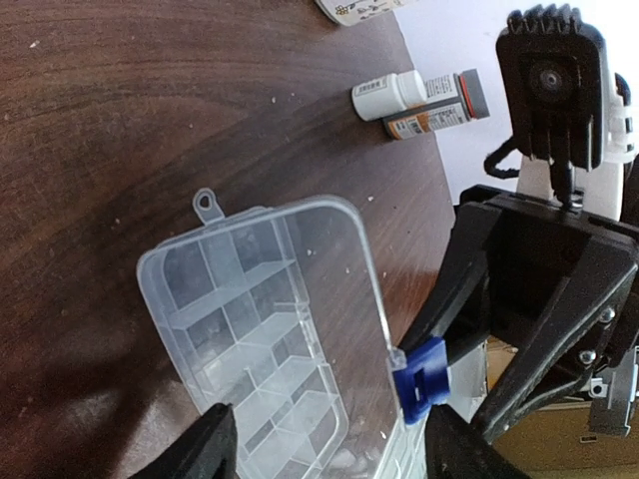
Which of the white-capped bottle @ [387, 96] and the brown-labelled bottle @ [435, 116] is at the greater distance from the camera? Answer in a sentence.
My answer is the brown-labelled bottle.
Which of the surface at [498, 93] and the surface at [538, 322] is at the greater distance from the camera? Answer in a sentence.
My answer is the surface at [498, 93].
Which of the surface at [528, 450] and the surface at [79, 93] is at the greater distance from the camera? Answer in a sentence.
My answer is the surface at [528, 450].
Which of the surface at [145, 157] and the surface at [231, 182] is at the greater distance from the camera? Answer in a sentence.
My answer is the surface at [231, 182].
